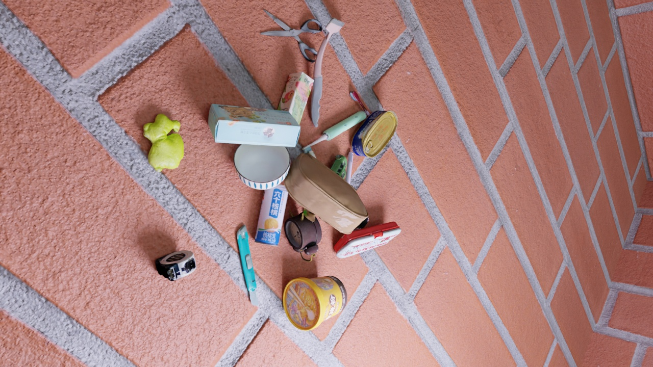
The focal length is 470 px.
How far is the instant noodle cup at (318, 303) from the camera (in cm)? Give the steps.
Edge pixels: (282, 303), (346, 303)
Actual size parallel to the image plane ≈ 14.9 cm
Apparent size = 346 − 282 = 64 px
Depth = focal length × actual size / apparent size = 470 × 14.9 / 64 = 109.4 cm
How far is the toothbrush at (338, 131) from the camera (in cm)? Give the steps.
Edge pixels: (303, 150), (366, 112)
Actual size parallel to the image plane ≈ 18.2 cm
Apparent size = √((366 − 303)² + (150 − 112)²) = 74 px
Depth = focal length × actual size / apparent size = 470 × 18.2 / 74 = 115.6 cm
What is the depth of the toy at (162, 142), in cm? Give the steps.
Edge pixels: (160, 113), (160, 171)
Actual size parallel to the image plane ≈ 10.8 cm
Apparent size = 171 − 113 = 58 px
Depth = focal length × actual size / apparent size = 470 × 10.8 / 58 = 87.5 cm
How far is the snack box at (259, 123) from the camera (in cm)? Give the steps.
Edge pixels: (208, 122), (300, 131)
Actual size parallel to the image plane ≈ 18.8 cm
Apparent size = √((300 − 208)² + (131 − 122)²) = 92 px
Depth = focal length × actual size / apparent size = 470 × 18.8 / 92 = 96.0 cm
